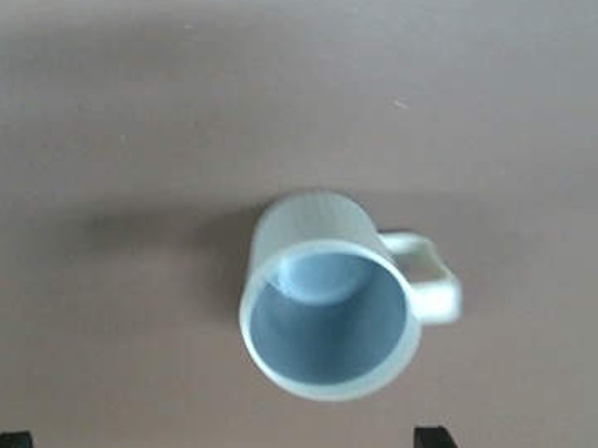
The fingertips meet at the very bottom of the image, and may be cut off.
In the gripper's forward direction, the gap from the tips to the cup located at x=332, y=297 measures 24 centimeters.
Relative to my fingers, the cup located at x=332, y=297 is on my right.
